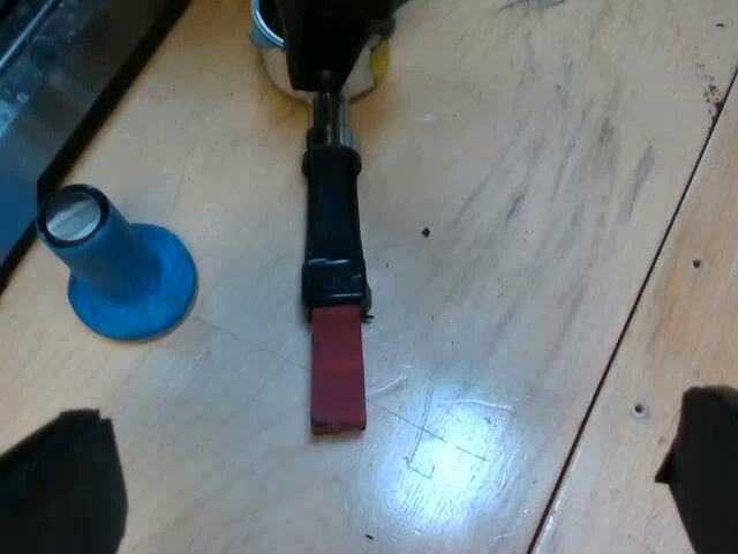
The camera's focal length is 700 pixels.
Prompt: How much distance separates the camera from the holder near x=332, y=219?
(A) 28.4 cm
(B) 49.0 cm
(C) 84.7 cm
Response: (A) 28.4 cm

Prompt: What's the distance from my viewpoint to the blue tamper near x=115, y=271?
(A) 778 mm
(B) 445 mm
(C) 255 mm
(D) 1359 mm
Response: (C) 255 mm

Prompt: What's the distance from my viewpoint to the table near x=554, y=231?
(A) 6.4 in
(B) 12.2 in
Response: (B) 12.2 in

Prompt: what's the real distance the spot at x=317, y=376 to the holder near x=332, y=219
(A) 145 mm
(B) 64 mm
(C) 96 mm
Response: (B) 64 mm

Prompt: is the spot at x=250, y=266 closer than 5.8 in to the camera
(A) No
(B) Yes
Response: (A) No

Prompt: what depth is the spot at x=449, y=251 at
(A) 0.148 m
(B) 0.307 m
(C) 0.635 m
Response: (B) 0.307 m

